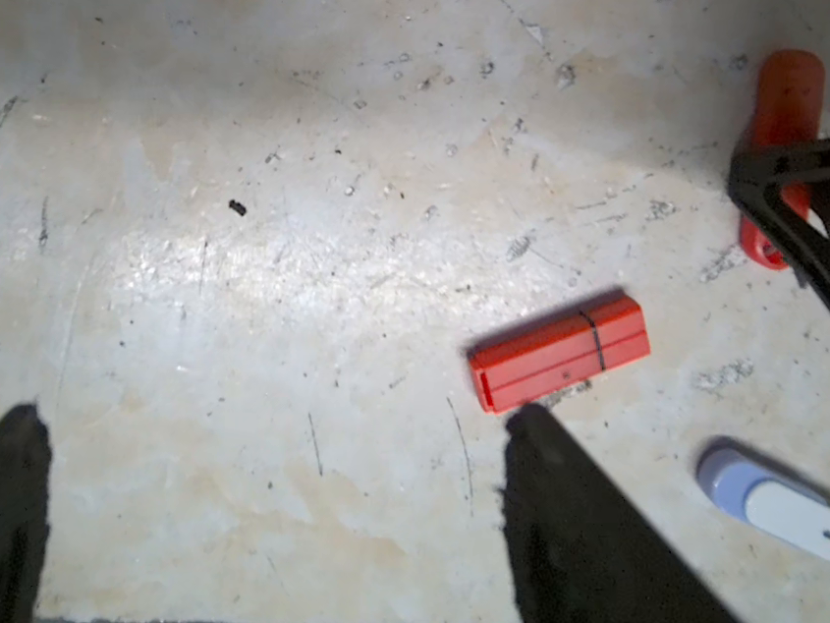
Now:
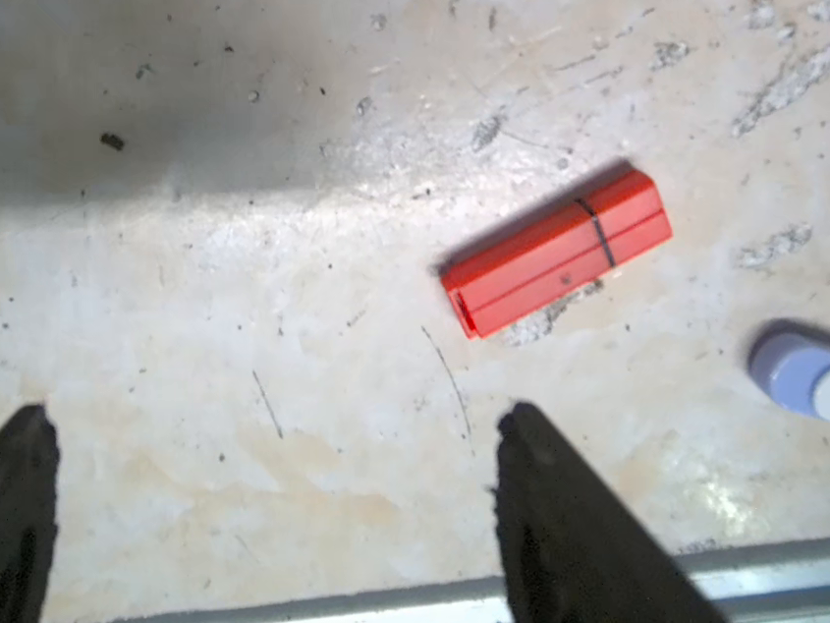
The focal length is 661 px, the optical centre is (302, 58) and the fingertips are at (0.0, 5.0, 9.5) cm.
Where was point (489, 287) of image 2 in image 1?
[506, 372]
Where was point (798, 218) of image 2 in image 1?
[744, 355]
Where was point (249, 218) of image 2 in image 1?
[329, 286]
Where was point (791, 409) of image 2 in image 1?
[727, 513]
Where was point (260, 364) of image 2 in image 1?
[316, 408]
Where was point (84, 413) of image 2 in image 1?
[167, 428]
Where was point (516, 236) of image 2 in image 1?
[530, 334]
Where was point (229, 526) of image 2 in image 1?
[264, 548]
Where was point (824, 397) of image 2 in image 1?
[753, 506]
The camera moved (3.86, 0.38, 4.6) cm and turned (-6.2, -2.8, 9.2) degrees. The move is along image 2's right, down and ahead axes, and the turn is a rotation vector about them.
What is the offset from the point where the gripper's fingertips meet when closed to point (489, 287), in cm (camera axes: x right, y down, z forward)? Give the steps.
In image 1: (506, 372)
Lens distortion: small
With the camera's turn undone = (506, 372) rotated by (6.2, 2.8, -9.2) degrees = (574, 256)
Disparity in x = 574 − 489 = 85 px
Pixels from centre = 574 − 302 = 272 px
Depth = (focal length × move right − pixels from centre × move ahead) / disparity = (661 × 3.86 − 272 × 4.6) / 85 = (2551.46 − 1251.2) / 85 = 1300.26 / 85 = 15.3 cm
Right of the camera ≈ 4.3 cm
Down from the camera ≈ 5.0 cm
Offset = (right, down, depth) − fingertips = (4.3, 5.0, 15.3) − (0.0, 5.0, 9.5) = (4.3, 0.0, 5.8) cm
Between the fingers? no
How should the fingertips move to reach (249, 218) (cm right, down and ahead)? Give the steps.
In image 1: (329, 286)
Lens distortion: small
With the camera's turn undone = (329, 286) rotated by (6.2, 2.8, -9.2) degrees = (390, 200)
Disparity in x = 390 − 249 = 141 px
Pixels from centre = 390 − 302 = 88 px
Depth = (focal length × move right − pixels from centre × move ahead) / disparity = (661 × 3.86 − 88 × 4.6) / 141 = (2551.46 − 404.8) / 141 = 2146.66 / 141 = 15.2 cm
Right of the camera ≈ -1.2 cm
Down from the camera ≈ 3.5 cm
Offset = (right, down, depth) − fingertips = (-1.2, 3.5, 15.2) − (0.0, 5.0, 9.5) = (-1.2, -1.5, 5.7) cm
Between the fingers? no
